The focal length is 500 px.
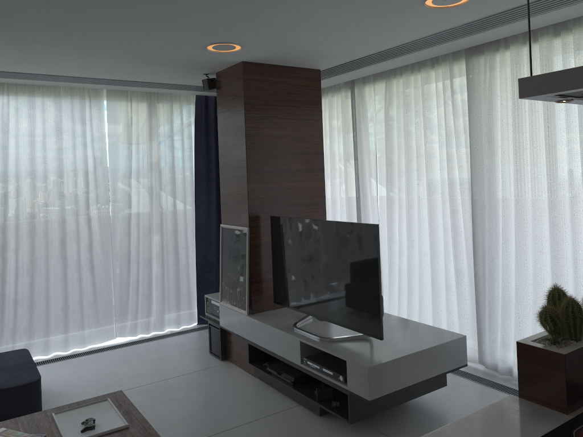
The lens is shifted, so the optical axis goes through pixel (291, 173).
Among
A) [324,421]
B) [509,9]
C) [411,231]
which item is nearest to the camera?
[509,9]

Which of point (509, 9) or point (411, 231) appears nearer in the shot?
point (509, 9)

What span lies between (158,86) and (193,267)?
6.63ft

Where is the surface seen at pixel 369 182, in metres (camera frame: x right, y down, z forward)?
(0.78, 0.09, 5.04)

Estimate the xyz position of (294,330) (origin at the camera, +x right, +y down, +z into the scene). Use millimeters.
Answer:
(22, 1118, 3573)

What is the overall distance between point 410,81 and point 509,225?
1573mm

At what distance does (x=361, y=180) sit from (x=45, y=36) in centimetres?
311

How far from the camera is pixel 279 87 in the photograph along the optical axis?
4.26 meters

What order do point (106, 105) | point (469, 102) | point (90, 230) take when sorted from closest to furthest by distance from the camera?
point (469, 102), point (90, 230), point (106, 105)

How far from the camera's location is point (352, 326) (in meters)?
3.26

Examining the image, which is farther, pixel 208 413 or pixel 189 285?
pixel 189 285

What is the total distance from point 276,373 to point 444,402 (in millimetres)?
1186

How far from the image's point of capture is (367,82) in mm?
5034

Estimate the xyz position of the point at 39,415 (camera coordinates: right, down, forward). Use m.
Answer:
(-1.38, 1.33, 2.76)

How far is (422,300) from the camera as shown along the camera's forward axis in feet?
14.8

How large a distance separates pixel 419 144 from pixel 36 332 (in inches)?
155

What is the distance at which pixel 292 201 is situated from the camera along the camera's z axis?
4.30 meters

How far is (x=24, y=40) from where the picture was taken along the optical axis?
326 cm

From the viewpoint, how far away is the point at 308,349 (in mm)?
3435

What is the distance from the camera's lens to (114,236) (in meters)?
5.09

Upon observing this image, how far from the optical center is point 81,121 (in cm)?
493

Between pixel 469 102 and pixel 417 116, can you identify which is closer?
pixel 469 102

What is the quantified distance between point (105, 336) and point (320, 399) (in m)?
2.70
